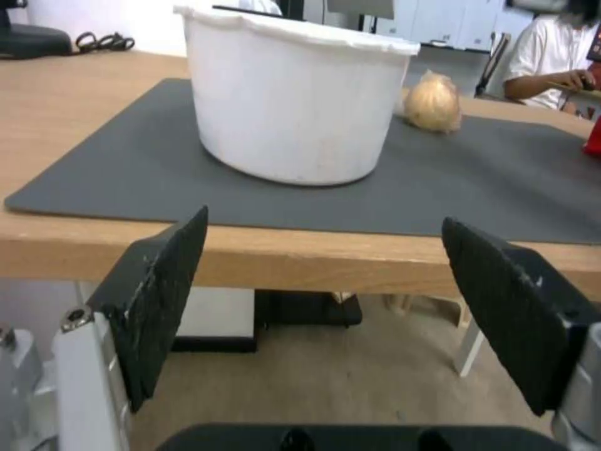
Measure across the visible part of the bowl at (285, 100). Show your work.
True size ≈ 18.3 cm
Edges: (191, 83), (390, 119)
Apparent size = √((390 − 191)² + (119 − 83)²) = 202 px
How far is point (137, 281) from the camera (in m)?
0.082
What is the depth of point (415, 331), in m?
1.312
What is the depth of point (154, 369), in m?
0.088
